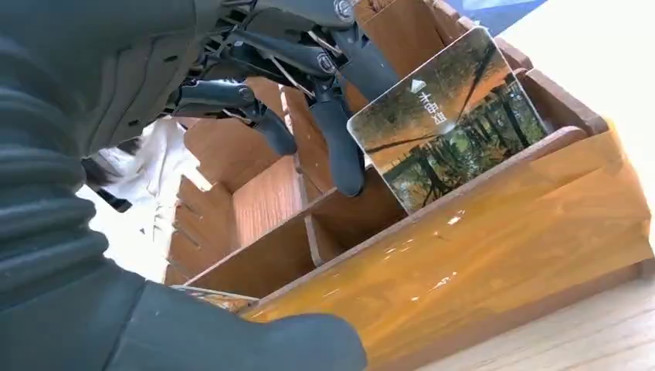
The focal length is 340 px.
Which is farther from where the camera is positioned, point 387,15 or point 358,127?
point 387,15

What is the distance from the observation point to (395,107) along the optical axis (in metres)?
0.112

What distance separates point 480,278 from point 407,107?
64mm

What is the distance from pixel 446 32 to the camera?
171 millimetres

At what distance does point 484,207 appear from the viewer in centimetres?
10.2

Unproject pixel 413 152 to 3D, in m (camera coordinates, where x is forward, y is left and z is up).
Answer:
(0.116, -0.030, 0.012)

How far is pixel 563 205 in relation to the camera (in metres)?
0.101

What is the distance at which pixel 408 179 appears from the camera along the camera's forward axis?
0.393 feet

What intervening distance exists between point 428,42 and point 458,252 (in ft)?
0.446

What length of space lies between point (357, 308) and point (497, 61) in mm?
95

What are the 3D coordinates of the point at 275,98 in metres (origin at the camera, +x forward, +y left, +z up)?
(0.236, 0.036, 0.063)

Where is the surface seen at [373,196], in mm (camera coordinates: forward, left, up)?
(135, -19, -4)

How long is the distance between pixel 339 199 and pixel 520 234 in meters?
0.065

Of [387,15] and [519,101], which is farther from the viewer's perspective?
[387,15]

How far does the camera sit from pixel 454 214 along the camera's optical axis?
10.4cm

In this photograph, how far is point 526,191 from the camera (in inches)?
3.91

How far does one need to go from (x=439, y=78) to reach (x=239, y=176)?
0.193 metres

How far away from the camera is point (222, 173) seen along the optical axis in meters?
0.265

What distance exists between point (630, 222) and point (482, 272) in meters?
0.046

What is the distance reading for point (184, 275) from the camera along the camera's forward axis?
18.8cm
